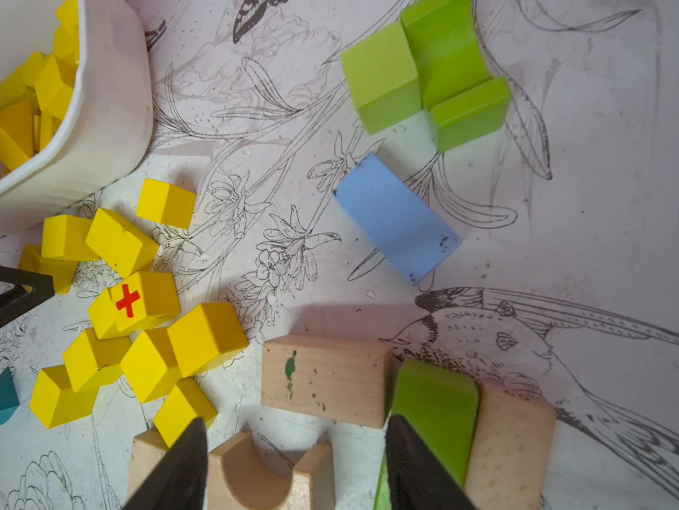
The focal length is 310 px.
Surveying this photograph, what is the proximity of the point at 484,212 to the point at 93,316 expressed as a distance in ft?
0.821

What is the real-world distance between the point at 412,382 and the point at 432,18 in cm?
14.8

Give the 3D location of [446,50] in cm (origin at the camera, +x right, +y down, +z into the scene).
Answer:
(4.8, -8.9, 15.7)

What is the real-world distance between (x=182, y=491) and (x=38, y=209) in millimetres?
290

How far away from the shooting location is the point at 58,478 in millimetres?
228

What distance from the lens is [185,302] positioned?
208 mm

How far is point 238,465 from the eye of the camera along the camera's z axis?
6.36 inches

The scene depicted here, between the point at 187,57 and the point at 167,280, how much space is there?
0.527 ft

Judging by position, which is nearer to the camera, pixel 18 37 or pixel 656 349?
pixel 656 349

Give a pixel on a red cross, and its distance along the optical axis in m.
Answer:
[131,300], 0.184 m

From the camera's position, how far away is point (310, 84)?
0.196m

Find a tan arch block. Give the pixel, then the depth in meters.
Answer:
(267, 483), 0.166 meters

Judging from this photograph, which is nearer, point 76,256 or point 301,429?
point 301,429

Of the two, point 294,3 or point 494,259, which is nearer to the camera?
point 494,259

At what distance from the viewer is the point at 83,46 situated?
0.553ft

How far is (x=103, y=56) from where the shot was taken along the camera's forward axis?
0.597ft

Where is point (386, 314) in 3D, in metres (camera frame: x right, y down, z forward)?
(0.023, 0.028, 0.168)

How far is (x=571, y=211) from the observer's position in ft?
0.495

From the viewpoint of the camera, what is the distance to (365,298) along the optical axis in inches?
6.77
